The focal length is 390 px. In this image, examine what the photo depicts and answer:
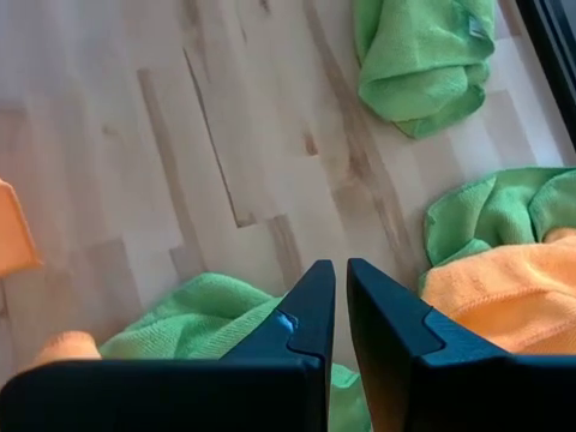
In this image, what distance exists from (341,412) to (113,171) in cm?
26.5

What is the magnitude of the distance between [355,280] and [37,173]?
0.31m

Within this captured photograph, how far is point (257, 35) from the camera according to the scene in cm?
35.9

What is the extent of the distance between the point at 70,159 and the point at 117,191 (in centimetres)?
4.5

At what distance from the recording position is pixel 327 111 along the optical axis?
1.171ft

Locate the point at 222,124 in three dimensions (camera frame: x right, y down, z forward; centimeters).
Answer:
(-5.6, -8.0, 34.1)

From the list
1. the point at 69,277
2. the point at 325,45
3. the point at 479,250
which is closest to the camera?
the point at 69,277

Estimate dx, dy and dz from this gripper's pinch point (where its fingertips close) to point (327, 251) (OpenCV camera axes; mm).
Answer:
(17, 13, 228)

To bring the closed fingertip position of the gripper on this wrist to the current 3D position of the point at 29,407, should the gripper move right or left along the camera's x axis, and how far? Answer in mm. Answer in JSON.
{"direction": "left", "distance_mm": 39}

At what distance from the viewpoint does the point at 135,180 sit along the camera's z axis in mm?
323

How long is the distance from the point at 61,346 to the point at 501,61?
45.8cm

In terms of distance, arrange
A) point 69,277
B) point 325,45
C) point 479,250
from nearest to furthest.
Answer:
1. point 69,277
2. point 479,250
3. point 325,45

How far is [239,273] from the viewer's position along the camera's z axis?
323mm

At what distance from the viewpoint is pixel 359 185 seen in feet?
1.15

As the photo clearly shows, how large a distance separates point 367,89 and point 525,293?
20.8cm

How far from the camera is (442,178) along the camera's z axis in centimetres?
36.3

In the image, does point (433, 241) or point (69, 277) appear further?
point (433, 241)

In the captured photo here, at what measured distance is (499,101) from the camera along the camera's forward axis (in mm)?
386

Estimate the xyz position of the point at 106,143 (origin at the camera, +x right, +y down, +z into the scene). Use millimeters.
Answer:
(-147, -59, 324)

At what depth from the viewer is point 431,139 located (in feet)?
1.21

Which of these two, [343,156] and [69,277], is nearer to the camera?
[69,277]

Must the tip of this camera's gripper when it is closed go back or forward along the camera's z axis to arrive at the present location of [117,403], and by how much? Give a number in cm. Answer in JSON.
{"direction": "back", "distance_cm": 7.4}

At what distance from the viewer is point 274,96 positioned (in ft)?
1.15

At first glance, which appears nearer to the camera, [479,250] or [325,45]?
[479,250]

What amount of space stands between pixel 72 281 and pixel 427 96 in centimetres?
32.8

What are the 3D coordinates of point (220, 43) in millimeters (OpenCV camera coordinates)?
(-60, -155, 353)

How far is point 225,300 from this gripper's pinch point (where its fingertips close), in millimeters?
212
